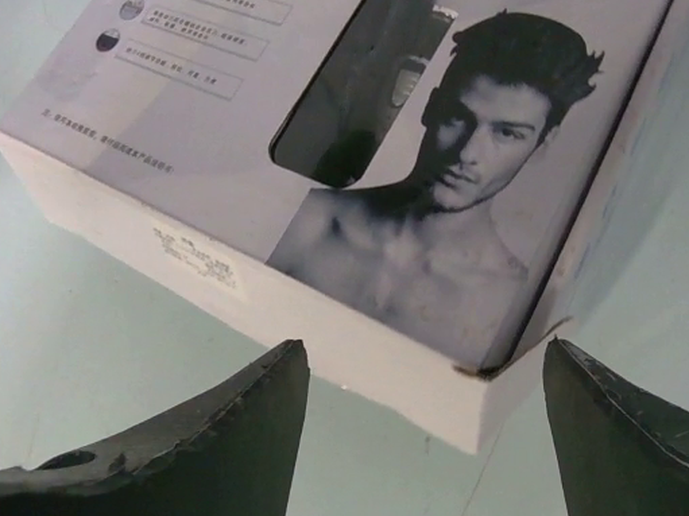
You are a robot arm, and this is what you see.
Measured from the fingertips, the white box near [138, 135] is 18.7 cm away.
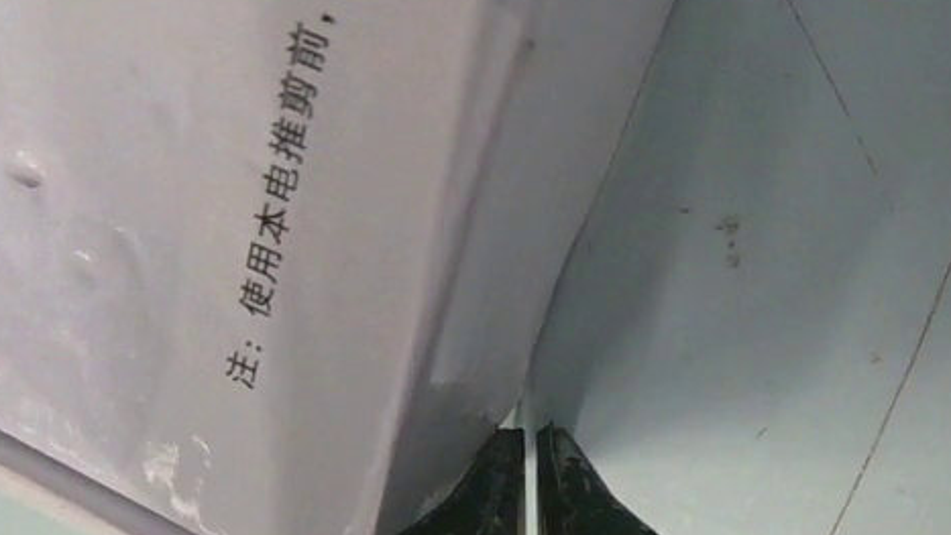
Measured from the fingertips, the white box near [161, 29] is 9.1 cm away.
